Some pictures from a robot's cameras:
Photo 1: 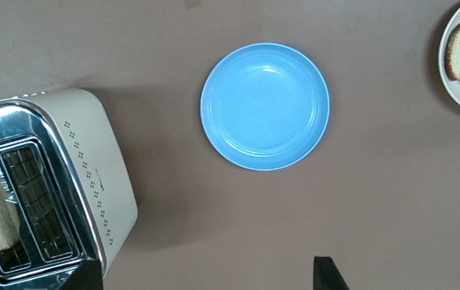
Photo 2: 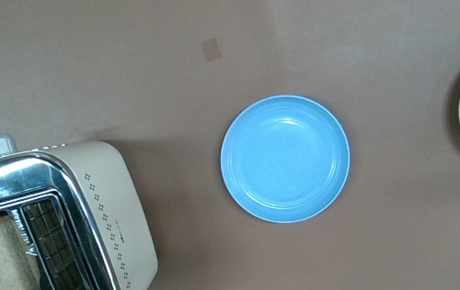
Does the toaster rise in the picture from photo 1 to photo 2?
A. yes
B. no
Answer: B.
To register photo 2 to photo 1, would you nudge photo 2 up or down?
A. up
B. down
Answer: A.
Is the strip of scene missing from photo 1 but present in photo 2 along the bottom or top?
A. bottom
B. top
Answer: B.
